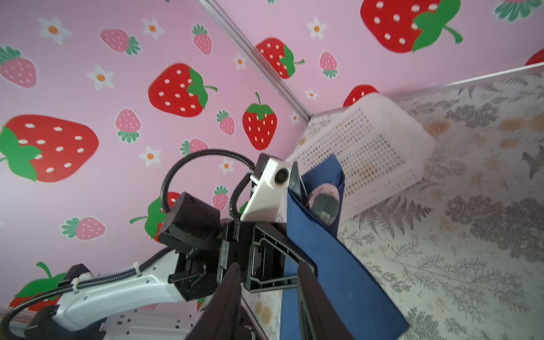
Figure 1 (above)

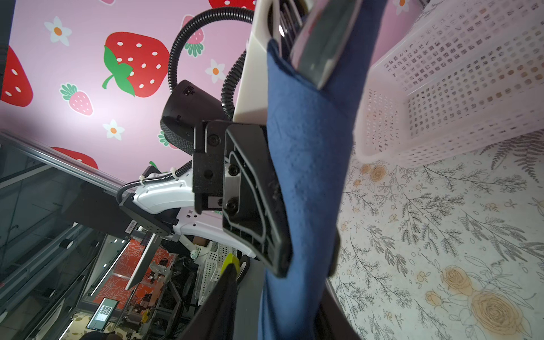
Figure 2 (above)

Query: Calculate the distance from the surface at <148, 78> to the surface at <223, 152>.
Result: 616 mm.
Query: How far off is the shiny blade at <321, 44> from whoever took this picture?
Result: 57 mm.
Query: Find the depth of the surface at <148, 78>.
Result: 583 mm.
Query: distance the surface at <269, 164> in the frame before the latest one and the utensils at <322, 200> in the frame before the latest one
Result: 77 mm.
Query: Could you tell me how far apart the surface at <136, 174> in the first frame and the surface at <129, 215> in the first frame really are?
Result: 124 mm.
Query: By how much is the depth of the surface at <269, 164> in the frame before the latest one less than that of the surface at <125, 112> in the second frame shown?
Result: 381 mm.
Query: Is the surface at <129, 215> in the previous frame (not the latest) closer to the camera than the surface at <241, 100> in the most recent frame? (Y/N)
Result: N.
